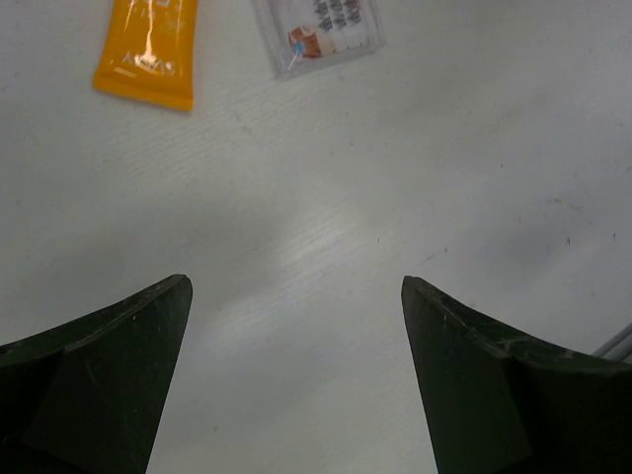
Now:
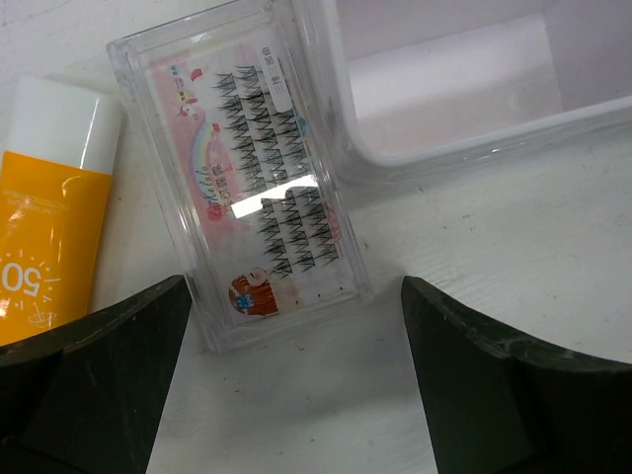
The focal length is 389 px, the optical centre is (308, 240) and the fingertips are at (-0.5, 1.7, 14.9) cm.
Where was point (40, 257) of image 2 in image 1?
out of view
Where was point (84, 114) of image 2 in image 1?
out of view
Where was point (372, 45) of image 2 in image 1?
out of view
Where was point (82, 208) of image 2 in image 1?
out of view
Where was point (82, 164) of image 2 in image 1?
out of view
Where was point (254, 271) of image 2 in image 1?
[306, 26]
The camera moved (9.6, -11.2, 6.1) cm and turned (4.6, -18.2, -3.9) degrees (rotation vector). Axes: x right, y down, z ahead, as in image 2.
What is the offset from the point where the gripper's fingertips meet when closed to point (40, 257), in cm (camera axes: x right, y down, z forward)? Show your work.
Match in image 1: out of view, so can't triangulate
Estimated depth ≈ 13.3 cm
Right of the camera = (x - centre x) × depth / focal length = (40 - 308) × 13.3 / 389 = -9.2 cm
Down from the camera = (y - centre y) × depth / focal length = (257 - 240) × 13.3 / 389 = 0.6 cm
From the fingertips = (right, down, depth) - fingertips = (-9.2, 0.6, 13.3) - (-0.5, 1.7, 14.9) = (-8.7, -1.1, -1.6) cm
Between the fingers? no
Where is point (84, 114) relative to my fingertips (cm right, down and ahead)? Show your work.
Match in image 1: out of view, so can't triangulate
Estimated depth ≈ 13.0 cm
Right of the camera = (x - centre x) × depth / focal length = (84 - 308) × 13.0 / 389 = -7.5 cm
Down from the camera = (y - centre y) × depth / focal length = (114 - 240) × 13.0 / 389 = -4.2 cm
From the fingertips = (right, down, depth) - fingertips = (-7.5, -4.2, 13.0) - (-0.5, 1.7, 14.9) = (-7.0, -5.9, -1.9) cm
Between the fingers? no
